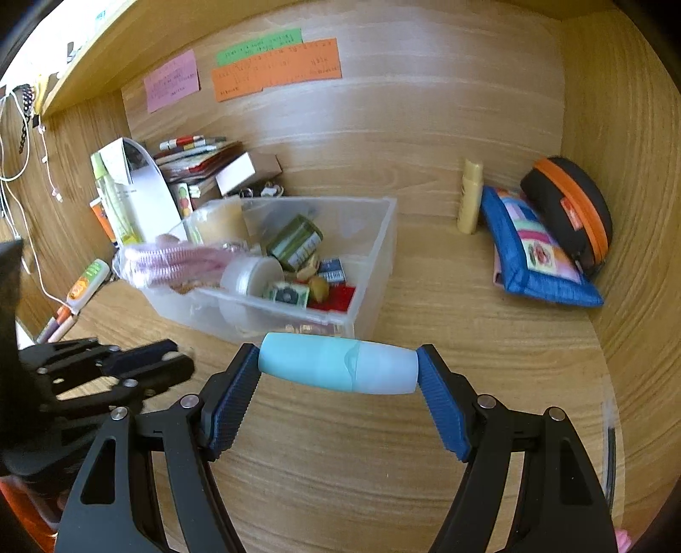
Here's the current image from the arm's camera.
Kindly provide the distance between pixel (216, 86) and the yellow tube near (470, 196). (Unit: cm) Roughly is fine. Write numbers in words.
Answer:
forty-two centimetres
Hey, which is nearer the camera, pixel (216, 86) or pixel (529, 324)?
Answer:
pixel (529, 324)
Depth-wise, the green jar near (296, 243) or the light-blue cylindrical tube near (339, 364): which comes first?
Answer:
the light-blue cylindrical tube
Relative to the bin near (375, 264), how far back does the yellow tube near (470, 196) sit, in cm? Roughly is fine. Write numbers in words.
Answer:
eleven centimetres
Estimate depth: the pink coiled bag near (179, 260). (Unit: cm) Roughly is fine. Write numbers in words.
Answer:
seventeen centimetres
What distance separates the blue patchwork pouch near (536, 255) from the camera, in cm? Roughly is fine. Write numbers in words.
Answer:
nineteen centimetres
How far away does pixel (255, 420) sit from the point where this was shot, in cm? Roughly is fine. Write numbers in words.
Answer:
seventeen centimetres
